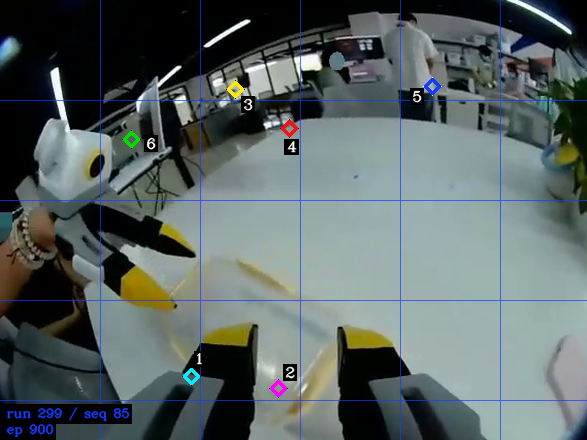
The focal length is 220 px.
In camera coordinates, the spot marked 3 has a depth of 485.9 cm.
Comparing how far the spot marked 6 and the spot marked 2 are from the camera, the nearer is the spot marked 2.
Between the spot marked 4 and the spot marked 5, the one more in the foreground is the spot marked 4.
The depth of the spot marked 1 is 5.3 cm.
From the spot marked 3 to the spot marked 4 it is 510.1 cm.
